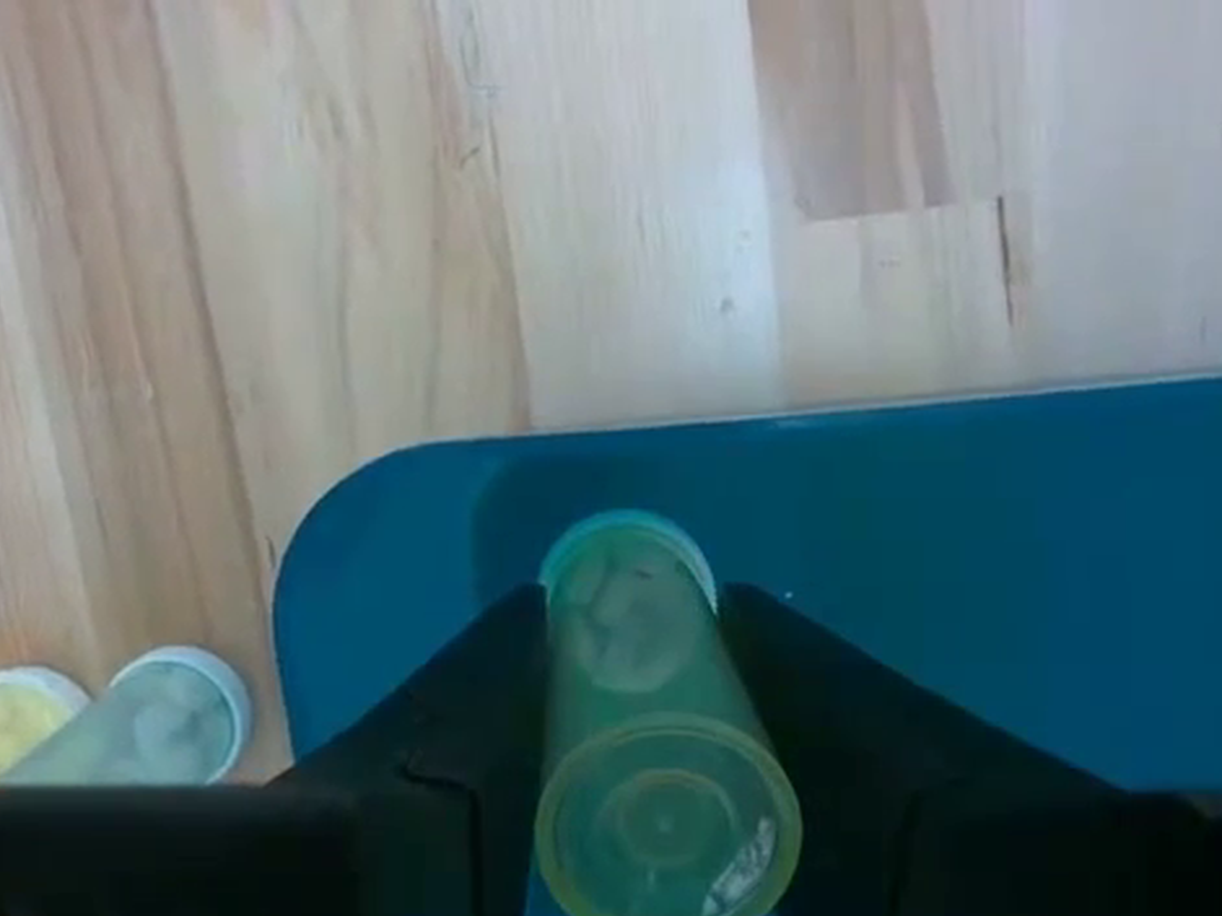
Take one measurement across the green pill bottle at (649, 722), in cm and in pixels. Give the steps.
Actual size: about 2.0 cm
Edge pixels: (546, 722), (761, 722)
Size in the image = 761 - 546 = 215 px
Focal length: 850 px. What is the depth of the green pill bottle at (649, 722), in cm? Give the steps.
Distance = focal length * actual size / size in the image = 850 * 2.0 / 215 = 7.9 cm
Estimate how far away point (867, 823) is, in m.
0.07
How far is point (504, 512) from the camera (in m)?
0.15
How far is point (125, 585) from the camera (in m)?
0.15
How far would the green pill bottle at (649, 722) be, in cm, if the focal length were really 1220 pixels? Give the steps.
Distance = focal length * actual size / size in the image = 1220 * 2.0 / 215 = 11.3 cm
